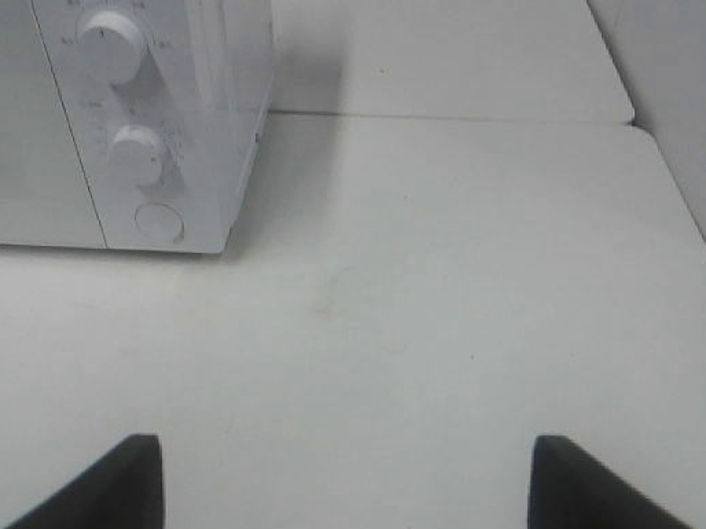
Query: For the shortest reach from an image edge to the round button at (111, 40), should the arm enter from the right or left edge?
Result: Left
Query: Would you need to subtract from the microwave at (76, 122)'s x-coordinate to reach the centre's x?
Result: No
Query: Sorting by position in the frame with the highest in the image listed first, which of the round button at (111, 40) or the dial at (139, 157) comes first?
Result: The round button
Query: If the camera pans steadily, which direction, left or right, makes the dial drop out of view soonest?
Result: Right
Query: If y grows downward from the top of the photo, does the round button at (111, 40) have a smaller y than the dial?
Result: Yes
